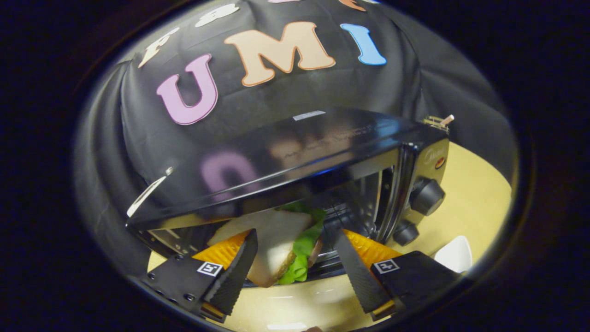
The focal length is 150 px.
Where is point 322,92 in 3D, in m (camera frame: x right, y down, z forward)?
(0.089, -0.336, 0.483)

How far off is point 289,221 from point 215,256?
0.266 feet

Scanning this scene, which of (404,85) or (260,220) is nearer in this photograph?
(260,220)

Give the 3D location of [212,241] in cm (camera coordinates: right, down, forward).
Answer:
(-9.8, 9.1, 13.4)

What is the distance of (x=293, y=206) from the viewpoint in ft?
0.53

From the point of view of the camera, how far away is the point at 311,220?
139 millimetres

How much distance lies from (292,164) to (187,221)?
74 millimetres

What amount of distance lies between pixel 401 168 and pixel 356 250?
7.4cm

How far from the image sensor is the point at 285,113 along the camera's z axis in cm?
51.3

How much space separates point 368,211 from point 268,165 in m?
0.12

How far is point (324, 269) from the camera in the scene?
15.2cm

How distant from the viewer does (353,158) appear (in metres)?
0.07

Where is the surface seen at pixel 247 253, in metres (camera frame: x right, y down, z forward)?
(-0.040, 0.074, 0.098)

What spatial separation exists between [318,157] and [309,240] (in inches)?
3.59

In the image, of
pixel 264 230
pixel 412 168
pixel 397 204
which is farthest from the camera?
pixel 264 230

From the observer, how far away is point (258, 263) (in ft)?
0.35

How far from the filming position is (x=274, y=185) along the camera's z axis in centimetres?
6.5

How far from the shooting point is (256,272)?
0.332 ft

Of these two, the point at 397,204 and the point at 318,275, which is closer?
the point at 397,204

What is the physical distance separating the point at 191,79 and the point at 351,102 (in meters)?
0.66

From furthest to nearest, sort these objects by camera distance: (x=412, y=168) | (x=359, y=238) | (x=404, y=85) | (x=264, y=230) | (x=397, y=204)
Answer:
(x=404, y=85) → (x=264, y=230) → (x=359, y=238) → (x=397, y=204) → (x=412, y=168)

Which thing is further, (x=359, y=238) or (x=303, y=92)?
(x=303, y=92)

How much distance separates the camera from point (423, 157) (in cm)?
6.7
